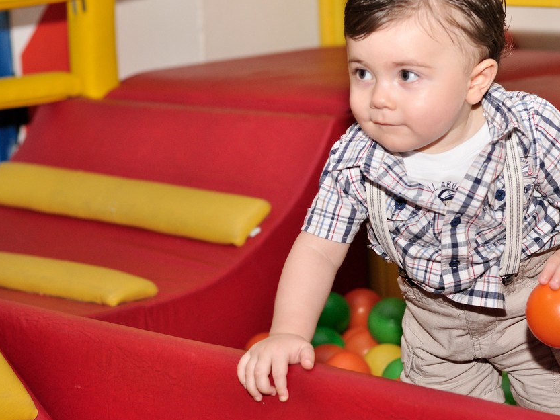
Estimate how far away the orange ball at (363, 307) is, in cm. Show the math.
Edge pixels: (362, 287), (362, 327)
Actual size ≈ 4.8 cm
Size in pixels = 327 - 287 = 40 px
Focal length ≈ 1810 px
Distance = focal length × actual size / size in pixels = 1810 × 4.8 / 40 = 217.2 cm
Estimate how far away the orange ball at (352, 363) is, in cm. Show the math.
Edge pixels: (327, 361), (371, 371)
Actual size ≈ 4.9 cm
Size in pixels = √((371 - 327)² + (371 - 361)²) = 45 px
Distance = focal length × actual size / size in pixels = 1810 × 4.9 / 45 = 197.1 cm
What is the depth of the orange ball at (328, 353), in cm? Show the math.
Edge pixels: (314, 350), (343, 349)
Actual size ≈ 3.3 cm
Size in pixels = √((343 - 314)² + (350 - 349)²) = 29 px
Distance = focal length × actual size / size in pixels = 1810 × 3.3 / 29 = 206.0 cm
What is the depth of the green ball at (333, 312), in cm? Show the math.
Edge pixels: (342, 296), (330, 328)
Actual size ≈ 4.2 cm
Size in pixels = √((342 - 330)² + (328 - 296)²) = 34 px
Distance = focal length × actual size / size in pixels = 1810 × 4.2 / 34 = 223.6 cm
